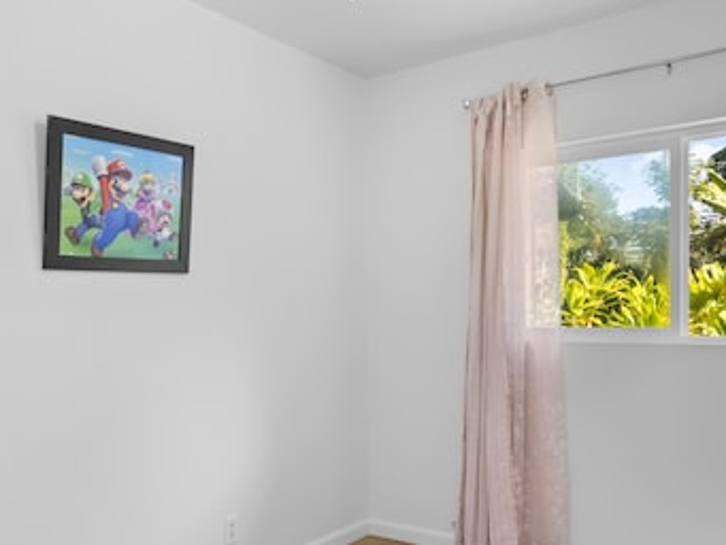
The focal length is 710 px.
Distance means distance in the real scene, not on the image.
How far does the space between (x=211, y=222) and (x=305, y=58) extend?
1.09m

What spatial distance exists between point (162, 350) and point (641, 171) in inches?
87.2

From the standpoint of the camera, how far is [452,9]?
3.08 meters

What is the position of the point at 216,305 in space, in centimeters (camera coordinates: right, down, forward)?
(-64, 15, 311)

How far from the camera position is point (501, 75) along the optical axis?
3.50 metres

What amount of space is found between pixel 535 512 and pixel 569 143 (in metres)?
1.72

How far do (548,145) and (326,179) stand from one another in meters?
1.16

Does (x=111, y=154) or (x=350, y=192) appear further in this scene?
(x=350, y=192)

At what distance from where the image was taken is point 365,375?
394cm

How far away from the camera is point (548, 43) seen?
3.36 m

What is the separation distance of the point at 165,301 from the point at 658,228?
215cm

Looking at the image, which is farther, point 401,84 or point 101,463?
point 401,84

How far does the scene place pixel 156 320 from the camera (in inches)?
112

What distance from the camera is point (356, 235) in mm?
3936

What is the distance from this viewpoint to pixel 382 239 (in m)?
3.92

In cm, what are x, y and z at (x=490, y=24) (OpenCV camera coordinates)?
(59, -114, 325)

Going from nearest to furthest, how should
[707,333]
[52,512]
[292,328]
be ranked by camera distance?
[52,512] < [707,333] < [292,328]

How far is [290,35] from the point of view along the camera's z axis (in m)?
3.40

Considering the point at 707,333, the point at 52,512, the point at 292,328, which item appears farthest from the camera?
the point at 292,328

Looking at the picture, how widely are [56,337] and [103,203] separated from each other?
505 millimetres

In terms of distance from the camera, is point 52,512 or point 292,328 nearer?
point 52,512

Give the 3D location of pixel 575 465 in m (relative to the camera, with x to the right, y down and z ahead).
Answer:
(0.97, 0.88, 3.20)

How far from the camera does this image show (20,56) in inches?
95.2
